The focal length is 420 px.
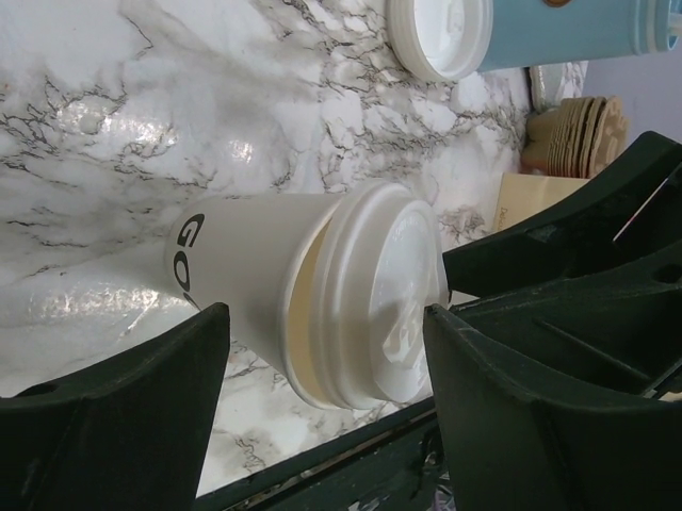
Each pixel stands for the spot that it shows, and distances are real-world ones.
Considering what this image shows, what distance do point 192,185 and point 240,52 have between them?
0.252 feet

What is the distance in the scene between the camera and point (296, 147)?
26.5 cm

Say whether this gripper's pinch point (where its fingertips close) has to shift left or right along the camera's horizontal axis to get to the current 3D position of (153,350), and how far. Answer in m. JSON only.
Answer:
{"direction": "left", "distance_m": 0.039}

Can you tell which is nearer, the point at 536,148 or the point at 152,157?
the point at 152,157

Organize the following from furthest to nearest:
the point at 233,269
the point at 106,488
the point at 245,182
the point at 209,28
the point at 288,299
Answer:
the point at 245,182
the point at 209,28
the point at 233,269
the point at 288,299
the point at 106,488

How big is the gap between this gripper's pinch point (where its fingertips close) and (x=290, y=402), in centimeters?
18.2

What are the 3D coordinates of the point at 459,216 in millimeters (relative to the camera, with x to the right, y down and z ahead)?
(125, -47, 450)

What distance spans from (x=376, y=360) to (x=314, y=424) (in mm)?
222

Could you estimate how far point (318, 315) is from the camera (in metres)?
0.129

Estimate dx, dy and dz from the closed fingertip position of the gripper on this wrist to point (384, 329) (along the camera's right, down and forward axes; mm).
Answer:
(20, 4, -10)

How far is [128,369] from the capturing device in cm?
8.7

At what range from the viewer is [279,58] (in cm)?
24.3

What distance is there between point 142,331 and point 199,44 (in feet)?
0.484

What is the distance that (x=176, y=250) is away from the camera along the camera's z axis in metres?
0.203

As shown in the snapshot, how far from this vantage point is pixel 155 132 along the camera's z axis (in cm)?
19.8

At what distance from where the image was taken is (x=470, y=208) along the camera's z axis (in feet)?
1.530

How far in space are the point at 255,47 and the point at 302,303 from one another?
0.168m

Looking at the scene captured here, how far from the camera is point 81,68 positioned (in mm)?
171

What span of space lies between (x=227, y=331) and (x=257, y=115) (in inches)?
5.62

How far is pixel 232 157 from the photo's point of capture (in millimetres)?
232

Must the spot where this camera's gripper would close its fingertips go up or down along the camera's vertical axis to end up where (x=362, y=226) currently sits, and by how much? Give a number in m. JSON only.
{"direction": "up", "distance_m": 0.030}

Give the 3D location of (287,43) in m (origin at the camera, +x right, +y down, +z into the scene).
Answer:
(-0.033, -0.128, 0.244)

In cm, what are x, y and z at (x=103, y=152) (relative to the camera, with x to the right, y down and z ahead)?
(-10.6, -4.8, 18.3)

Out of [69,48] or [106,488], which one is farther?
[69,48]

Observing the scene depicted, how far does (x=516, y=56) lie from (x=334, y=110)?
0.202m

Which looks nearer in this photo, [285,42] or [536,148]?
[285,42]

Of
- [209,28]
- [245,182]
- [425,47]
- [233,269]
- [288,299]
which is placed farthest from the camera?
[425,47]
